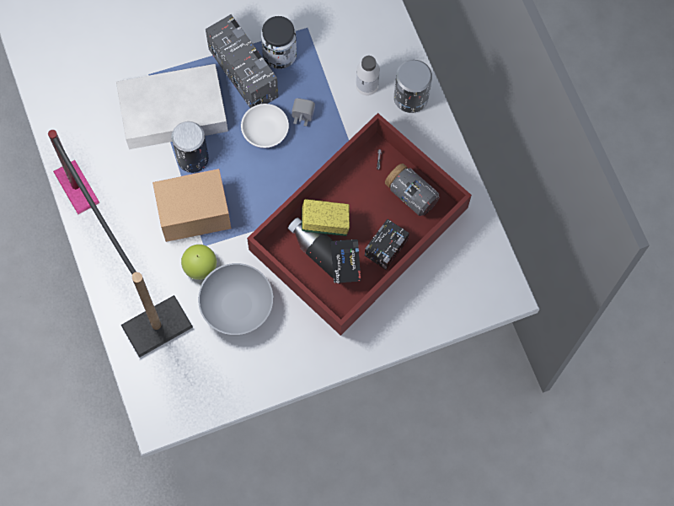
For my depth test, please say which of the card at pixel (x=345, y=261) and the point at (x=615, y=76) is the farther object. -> the point at (x=615, y=76)
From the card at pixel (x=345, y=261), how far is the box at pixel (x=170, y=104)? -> approx. 50 centimetres
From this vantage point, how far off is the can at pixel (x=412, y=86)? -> approx. 283 centimetres
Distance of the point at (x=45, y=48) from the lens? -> approx. 297 centimetres
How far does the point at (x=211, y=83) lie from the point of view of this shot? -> approx. 288 centimetres
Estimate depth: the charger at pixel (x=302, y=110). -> approx. 288 centimetres
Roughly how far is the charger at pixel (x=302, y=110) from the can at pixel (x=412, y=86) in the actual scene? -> approx. 24 centimetres
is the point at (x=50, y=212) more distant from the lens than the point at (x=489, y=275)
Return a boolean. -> true
